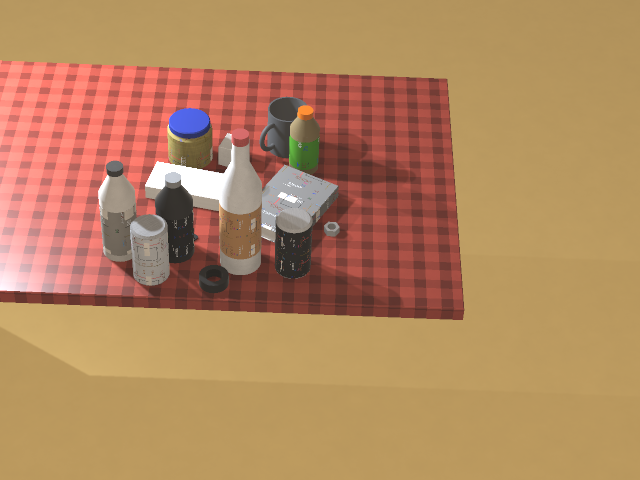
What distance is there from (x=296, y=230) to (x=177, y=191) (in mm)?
223

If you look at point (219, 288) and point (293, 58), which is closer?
point (219, 288)

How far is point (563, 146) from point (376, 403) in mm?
1157

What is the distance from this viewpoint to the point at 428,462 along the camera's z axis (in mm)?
3417

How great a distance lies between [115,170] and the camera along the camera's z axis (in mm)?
2567

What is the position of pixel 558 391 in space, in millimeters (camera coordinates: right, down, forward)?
(586, 372, 3592)

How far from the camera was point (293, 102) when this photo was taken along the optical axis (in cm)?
292.3

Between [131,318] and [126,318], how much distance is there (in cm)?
1.3

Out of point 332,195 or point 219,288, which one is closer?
point 219,288

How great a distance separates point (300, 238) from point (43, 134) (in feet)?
2.172

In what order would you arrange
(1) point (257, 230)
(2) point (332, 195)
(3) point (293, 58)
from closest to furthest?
1. (1) point (257, 230)
2. (2) point (332, 195)
3. (3) point (293, 58)

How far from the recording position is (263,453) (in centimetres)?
341.9

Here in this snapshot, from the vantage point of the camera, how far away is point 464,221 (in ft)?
13.236

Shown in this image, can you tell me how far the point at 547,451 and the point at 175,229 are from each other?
1255mm

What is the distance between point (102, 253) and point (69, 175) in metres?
0.235

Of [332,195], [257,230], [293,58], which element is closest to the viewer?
[257,230]

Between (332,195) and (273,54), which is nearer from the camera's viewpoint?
(332,195)

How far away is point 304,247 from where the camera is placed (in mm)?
2623

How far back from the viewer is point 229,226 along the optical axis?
2599 mm

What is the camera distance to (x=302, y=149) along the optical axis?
9.318ft

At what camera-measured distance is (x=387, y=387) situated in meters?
3.582

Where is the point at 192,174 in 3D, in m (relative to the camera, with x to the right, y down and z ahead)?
(-0.247, -0.127, 2.830)

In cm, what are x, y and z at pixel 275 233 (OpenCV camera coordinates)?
(-8.0, -1.2, 263.2)
